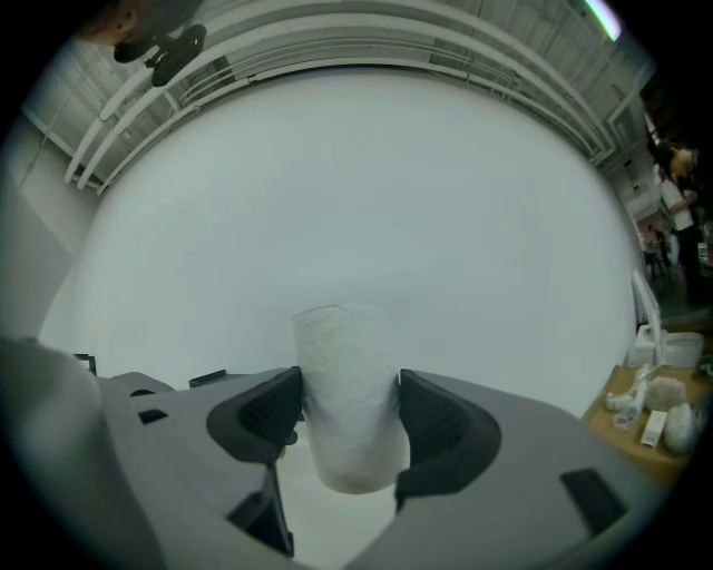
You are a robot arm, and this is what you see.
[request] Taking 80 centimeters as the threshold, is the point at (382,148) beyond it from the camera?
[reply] no
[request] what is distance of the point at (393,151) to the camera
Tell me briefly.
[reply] Approximately 33.9 centimeters.
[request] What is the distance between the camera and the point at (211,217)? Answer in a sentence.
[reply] The camera is 30.2 centimeters from the point at (211,217).
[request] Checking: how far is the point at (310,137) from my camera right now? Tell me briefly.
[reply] About 35.4 centimeters.
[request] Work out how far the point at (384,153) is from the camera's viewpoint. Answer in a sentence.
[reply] The point at (384,153) sits about 33.7 centimeters away.
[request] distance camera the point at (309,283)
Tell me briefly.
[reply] 27.4 centimeters.
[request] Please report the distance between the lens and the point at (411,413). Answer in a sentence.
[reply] Its depth is about 7.4 centimeters.
